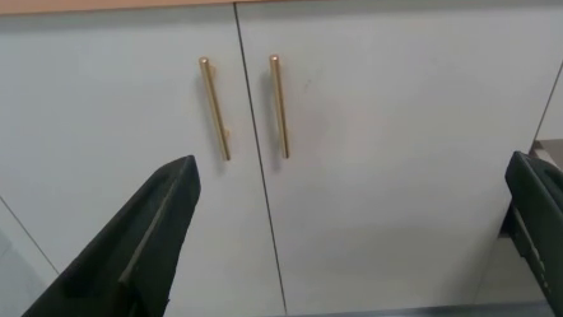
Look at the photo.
hey which is further back, pixel (395,17) or the cabinet doors at pixel (364,143)
The cabinet doors at pixel (364,143)

hey which is further back, pixel (482,234) or pixel (29,135)
Pixel (482,234)

hey which is further back, pixel (117,52) or pixel (399,229)
Pixel (399,229)

hey which is further back, pixel (14,196) or pixel (140,77)
Pixel (14,196)

How far apart, point to point, are the cabinet doors at pixel (364,143) and pixel (140,77)?
Roughly 11.9 in

